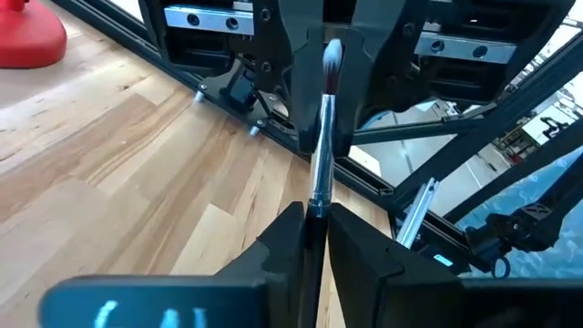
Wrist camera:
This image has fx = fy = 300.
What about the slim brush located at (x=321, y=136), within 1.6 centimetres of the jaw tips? No
